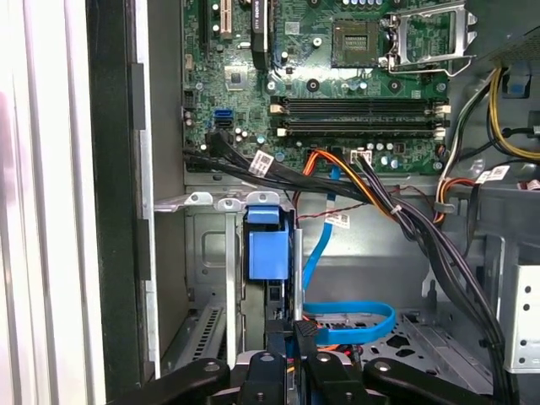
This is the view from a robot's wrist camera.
What is the true 3D distance from the edge-on disk at (270, 252) to the spot at (102, 132)?
Answer:
Approx. 10.3 centimeters
how far away is the spot at (356, 269) from the spot at (261, 132)
Answer:
Approx. 16.9 centimeters
For this image, determine the depth of the edge-on disk at (270, 252).
Answer:
Approx. 18.1 centimeters
If I'm looking through this camera, how far away is the spot at (356, 269)?
Answer:
Approx. 34.6 centimeters
Is the spot at (171, 38) located more distant from the camera compared to the spot at (51, 73)? Reply YES or NO.
Answer:
NO
Of the two, the spot at (102, 132) and the spot at (261, 132), which is closest to the camera?
Answer:
The spot at (102, 132)
So how far is the spot at (51, 73) from the spot at (264, 234)?
Answer:
Approx. 29.9 centimeters
